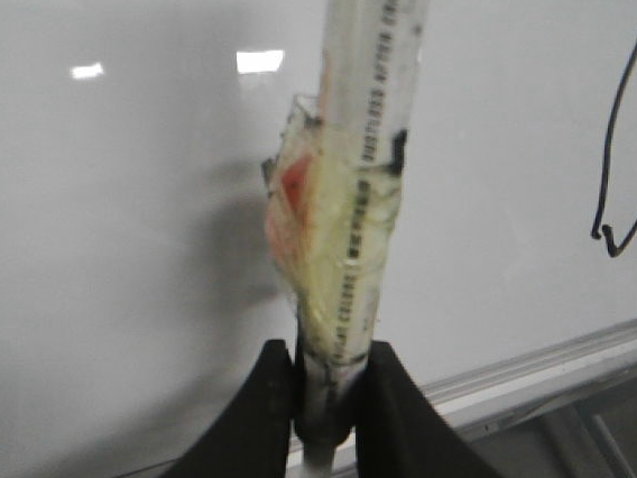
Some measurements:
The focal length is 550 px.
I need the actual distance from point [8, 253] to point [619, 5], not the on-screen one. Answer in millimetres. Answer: 177 millimetres
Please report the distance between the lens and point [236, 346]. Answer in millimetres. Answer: 145 millimetres
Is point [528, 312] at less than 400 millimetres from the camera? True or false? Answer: true
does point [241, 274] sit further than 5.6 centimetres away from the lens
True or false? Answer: true
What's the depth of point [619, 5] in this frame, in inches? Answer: 6.5 inches
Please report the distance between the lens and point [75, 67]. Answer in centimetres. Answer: 10.8 centimetres
